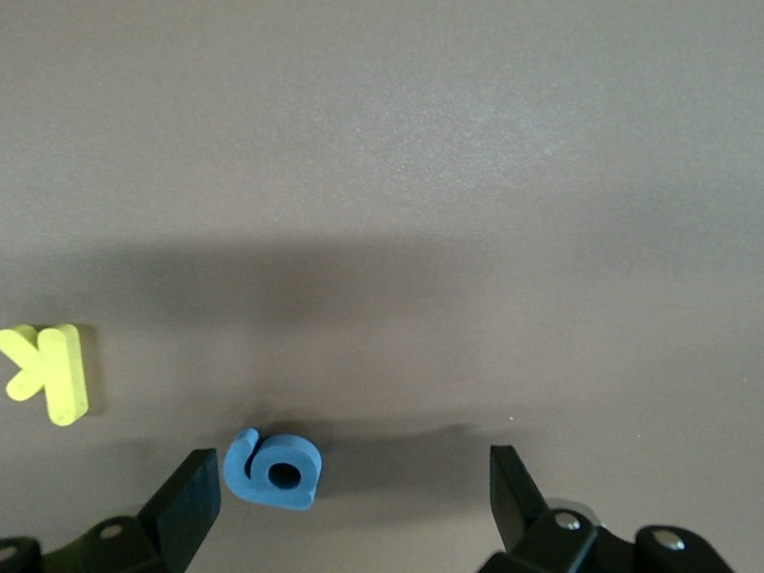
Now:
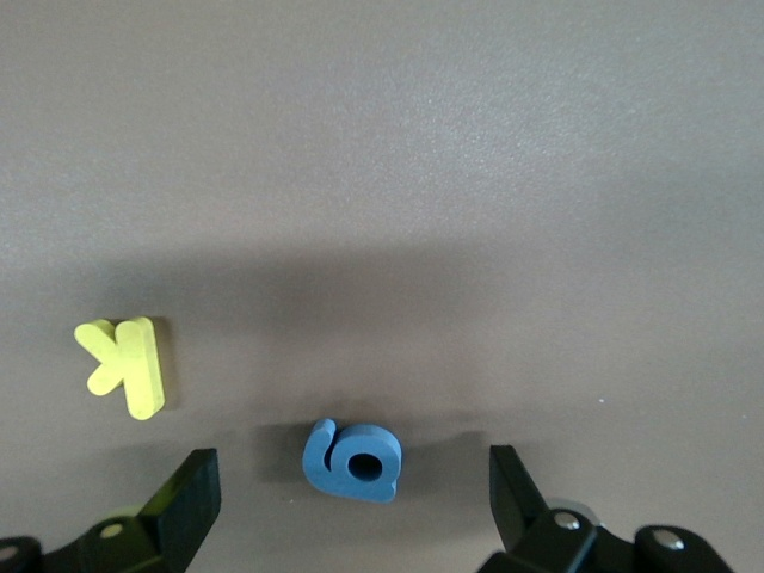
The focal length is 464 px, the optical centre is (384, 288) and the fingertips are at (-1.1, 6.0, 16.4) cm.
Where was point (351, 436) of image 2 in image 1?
[272, 445]
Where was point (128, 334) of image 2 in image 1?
[50, 341]
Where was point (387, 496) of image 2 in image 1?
[304, 503]
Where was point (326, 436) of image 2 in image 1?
[247, 445]
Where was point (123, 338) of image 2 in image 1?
[45, 345]
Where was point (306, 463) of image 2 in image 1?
[226, 471]
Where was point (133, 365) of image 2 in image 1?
[54, 372]
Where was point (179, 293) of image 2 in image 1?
[108, 300]
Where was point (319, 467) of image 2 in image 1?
[239, 475]
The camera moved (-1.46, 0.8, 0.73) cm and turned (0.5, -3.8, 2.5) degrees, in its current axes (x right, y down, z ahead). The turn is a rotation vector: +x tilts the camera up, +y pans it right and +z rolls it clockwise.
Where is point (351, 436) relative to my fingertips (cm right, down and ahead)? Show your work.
In image 1: (272, 445)
Lens distortion: small
Corrected for the turn = (272, 445) rotated by (-0.5, 3.8, -2.5) degrees = (311, 451)
Shift in x = 311 - 351 = -40 px
Pixels from centre = 311 - 384 = -73 px
Depth = (focal length · move right - pixels from centre · move ahead) / shift = (464 · (-1.46) - (-73) · 0.73) / (-40) = (-677.44 - (-53.29)) / (-40) = -624.15 / (-40) = 15.6 cm
Right of the camera = (x - centre x) · depth / focal length = (351 - 384) · 15.6 / 464 = -1.1 cm
Down from the camera = (y - centre y) · depth / focal length = (436 - 288) · 15.6 / 464 = 5.0 cm
From the fingertips = (right, down, depth) - fingertips = (-1.1, 5.0, 15.6) - (-1.1, 6.0, 16.4) = (0.0, -1.0, -0.8) cm
Would closing now pinch that exact spot? maybe
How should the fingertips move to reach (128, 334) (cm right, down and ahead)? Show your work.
In image 1: (50, 341)
Lens distortion: small
Corrected for the turn = (50, 341) rotated by (-0.5, 3.8, -2.5) degrees = (97, 356)
Shift in x = 97 - 128 = -31 px
Pixels from centre = 97 - 384 = -287 px
Depth = (focal length · move right - pixels from centre · move ahead) / shift = (464 · (-1.46) - (-287) · 0.73) / (-31) = (-677.44 - (-209.51)) / (-31) = -467.93 / (-31) = 15.1 cm
Right of the camera = (x - centre x) · depth / focal length = (128 - 384) · 15.1 / 464 = -8.3 cm
Down from the camera = (y - centre y) · depth / focal length = (334 - 288) · 15.1 / 464 = 1.5 cm
From the fingertips = (right, down, depth) - fingertips = (-8.3, 1.5, 15.1) - (-1.1, 6.0, 16.4) = (-7.2, -4.5, -1.3) cm
Would closing now pinch that exact spot? no
